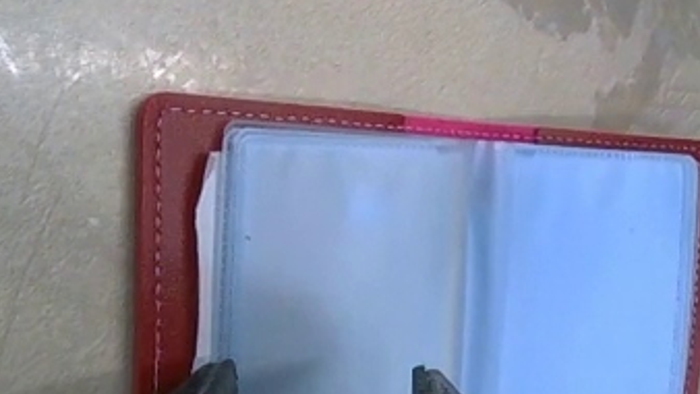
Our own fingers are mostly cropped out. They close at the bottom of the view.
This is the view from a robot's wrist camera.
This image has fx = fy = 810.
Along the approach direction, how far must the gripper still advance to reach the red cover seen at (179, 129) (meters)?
0.031 meters
